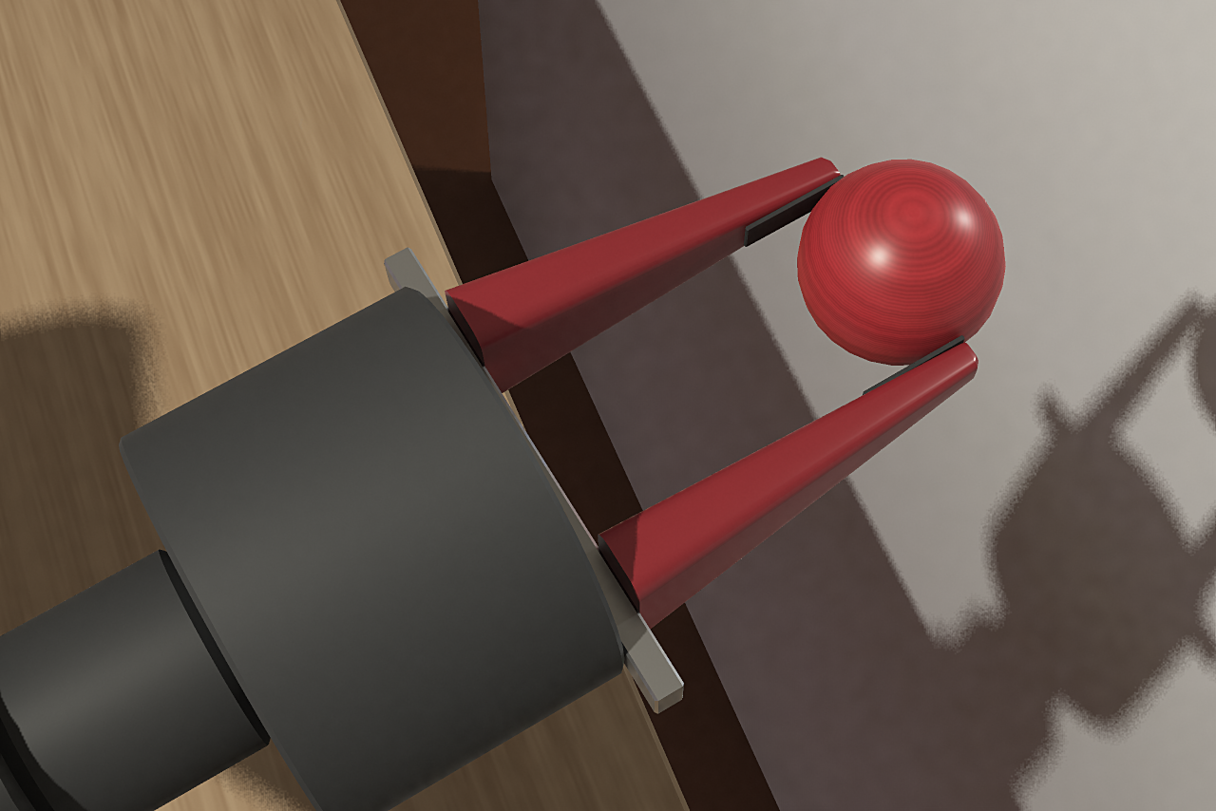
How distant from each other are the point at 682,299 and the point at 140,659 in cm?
96.0

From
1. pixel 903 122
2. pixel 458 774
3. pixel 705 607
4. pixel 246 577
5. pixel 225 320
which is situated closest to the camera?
pixel 246 577

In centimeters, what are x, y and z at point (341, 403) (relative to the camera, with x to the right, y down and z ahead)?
(-4.4, 0.0, 30.6)

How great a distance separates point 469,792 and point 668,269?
0.303 metres

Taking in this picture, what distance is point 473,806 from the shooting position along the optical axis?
1.991ft

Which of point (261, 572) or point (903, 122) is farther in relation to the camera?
point (903, 122)

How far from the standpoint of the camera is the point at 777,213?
1.175 feet

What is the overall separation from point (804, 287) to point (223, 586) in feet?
0.417

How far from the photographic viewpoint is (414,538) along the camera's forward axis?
0.297 meters

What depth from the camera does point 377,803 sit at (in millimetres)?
316

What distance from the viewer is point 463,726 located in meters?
0.311

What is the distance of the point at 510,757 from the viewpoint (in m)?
0.616

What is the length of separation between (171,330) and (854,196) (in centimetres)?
41.4

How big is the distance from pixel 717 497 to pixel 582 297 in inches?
1.86

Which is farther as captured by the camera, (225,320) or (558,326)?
(225,320)

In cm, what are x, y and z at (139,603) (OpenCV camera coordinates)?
(-8.0, 3.4, 31.4)

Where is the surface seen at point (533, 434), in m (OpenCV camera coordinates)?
(-0.067, 0.026, 1.654)

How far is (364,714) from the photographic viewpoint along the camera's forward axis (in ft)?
0.982

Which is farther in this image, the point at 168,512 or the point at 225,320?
the point at 225,320

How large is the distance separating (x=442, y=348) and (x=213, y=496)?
0.147 feet

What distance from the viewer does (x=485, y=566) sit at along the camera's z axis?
0.300 metres

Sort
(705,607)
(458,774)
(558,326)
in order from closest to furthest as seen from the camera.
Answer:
(558,326), (458,774), (705,607)

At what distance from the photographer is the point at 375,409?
304mm
